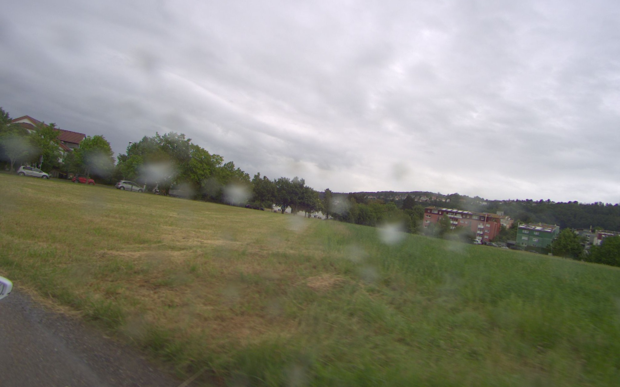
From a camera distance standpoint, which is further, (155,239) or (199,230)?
(199,230)

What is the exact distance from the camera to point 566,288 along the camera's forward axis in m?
7.18

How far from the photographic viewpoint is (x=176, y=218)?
14807mm

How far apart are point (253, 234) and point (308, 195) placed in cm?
6355

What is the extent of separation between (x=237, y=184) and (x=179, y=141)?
12396 millimetres

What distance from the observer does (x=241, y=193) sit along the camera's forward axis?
6414cm

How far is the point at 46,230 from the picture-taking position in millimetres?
7265

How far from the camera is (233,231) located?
42.5ft

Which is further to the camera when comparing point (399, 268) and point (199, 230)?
point (199, 230)

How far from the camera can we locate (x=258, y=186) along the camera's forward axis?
221 feet

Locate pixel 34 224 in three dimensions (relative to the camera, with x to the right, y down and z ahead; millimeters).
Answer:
(-6823, 533, 7845)

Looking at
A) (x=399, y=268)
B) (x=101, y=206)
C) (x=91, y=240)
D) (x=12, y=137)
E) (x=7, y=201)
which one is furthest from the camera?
(x=12, y=137)

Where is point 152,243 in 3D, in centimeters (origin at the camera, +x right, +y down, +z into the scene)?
(-365, 91, 733)

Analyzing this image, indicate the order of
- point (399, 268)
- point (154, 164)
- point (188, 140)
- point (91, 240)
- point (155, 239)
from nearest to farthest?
1. point (399, 268)
2. point (91, 240)
3. point (155, 239)
4. point (154, 164)
5. point (188, 140)

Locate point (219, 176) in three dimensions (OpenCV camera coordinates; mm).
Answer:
(-17364, -4692, 60328)

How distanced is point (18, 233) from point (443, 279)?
8.90 meters

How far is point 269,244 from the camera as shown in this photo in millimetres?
9169

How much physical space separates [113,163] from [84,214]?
2321 inches

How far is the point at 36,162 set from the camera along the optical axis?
4908 centimetres

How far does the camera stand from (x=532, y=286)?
6.22 meters

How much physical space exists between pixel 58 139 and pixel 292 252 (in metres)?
65.9

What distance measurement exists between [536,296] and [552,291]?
25.9 inches

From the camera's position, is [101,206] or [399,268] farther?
[101,206]
